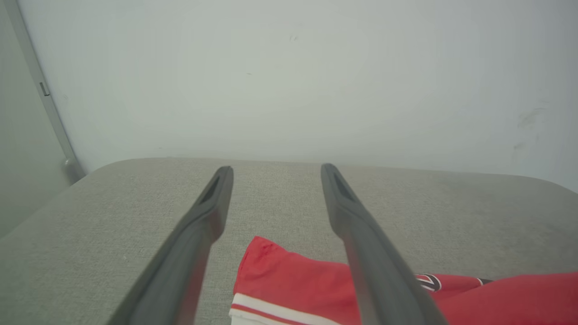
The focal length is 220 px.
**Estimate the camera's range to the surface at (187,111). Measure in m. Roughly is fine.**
about 0.62 meters

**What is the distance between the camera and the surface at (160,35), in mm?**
about 537 millimeters

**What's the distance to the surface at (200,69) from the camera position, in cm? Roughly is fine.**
about 57 centimeters

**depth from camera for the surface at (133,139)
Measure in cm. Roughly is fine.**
about 67 centimeters

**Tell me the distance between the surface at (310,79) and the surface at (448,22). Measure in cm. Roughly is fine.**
about 36 centimeters

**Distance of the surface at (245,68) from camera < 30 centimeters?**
no

